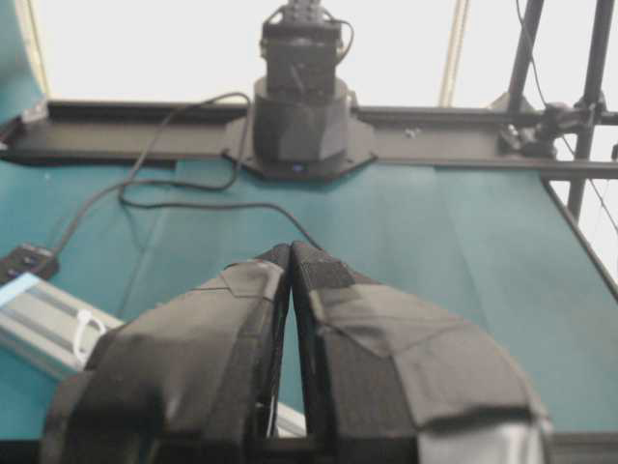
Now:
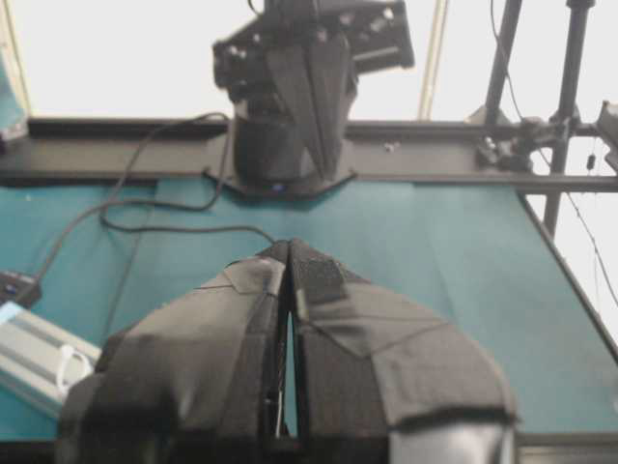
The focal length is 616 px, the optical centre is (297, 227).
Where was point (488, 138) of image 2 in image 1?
[510, 126]
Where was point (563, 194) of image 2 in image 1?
[587, 180]
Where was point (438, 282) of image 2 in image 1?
[460, 263]
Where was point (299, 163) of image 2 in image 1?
[319, 146]
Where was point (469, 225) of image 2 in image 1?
[492, 209]
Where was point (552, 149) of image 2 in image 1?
[577, 135]
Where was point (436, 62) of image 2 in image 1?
[458, 54]
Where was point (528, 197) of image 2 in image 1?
[552, 183]
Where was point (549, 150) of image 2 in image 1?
[574, 136]
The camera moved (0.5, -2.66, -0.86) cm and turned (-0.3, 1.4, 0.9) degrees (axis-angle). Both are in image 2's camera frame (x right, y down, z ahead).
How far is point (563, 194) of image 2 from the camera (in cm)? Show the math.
Same point in image 1: (587, 180)
Lens distortion: small
With the camera's turn undone = (587, 180) rotated by (0.3, -1.4, -0.9) degrees = (568, 173)
Disparity in y = 173 - 194 = -21 px
Pixels from centre = 173 - 227 = -54 px
Depth = (focal length · move down - pixels from centre · move ahead) / disparity = (616 · (-2.66) - (-54) · (-0.86)) / (-21) = (-1638.56 - 46.44) / (-21) = -1685 / (-21) = 80.2 cm
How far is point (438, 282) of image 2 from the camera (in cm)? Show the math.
Same point in image 1: (460, 263)
Lens distortion: small
With the camera's turn undone = (460, 263) rotated by (0.3, -1.4, -0.9) degrees = (444, 257)
Disparity in y = 257 - 282 = -25 px
Pixels from centre = 257 - 227 = 30 px
Depth = (focal length · move down - pixels from centre · move ahead) / disparity = (616 · (-2.66) - 30 · (-0.86)) / (-25) = (-1638.56 - (-25.8)) / (-25) = -1612.76 / (-25) = 64.5 cm
